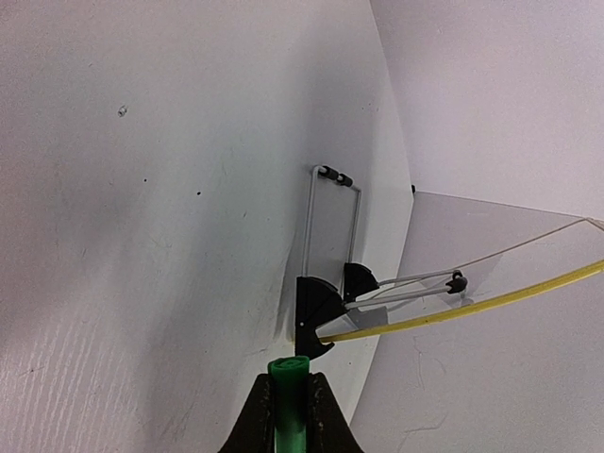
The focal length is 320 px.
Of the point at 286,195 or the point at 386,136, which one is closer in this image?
the point at 286,195

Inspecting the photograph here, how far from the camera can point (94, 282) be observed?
12.4 centimetres

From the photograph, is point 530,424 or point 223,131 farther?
point 530,424

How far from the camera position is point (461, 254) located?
0.777 metres

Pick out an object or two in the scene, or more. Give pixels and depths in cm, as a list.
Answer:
- green marker cap (288, 396): 8.0 cm

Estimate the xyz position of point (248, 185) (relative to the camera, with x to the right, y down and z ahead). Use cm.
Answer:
(-3.1, -2.4, 21.5)

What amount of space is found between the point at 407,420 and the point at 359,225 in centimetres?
56.0

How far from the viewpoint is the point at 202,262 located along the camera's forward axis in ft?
0.610

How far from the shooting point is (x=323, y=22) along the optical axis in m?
0.272

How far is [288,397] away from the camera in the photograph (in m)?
0.080

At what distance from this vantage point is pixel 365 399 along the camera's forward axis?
71.2cm

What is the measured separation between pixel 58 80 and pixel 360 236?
0.415 metres

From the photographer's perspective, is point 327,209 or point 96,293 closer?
point 96,293

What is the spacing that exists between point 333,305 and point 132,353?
0.528ft

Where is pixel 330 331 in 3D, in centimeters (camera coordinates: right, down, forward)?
(3.1, 9.2, 25.6)

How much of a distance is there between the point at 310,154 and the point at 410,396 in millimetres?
685

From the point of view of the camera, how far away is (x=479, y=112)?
1.777 feet

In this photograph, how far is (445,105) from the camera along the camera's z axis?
1.858 feet
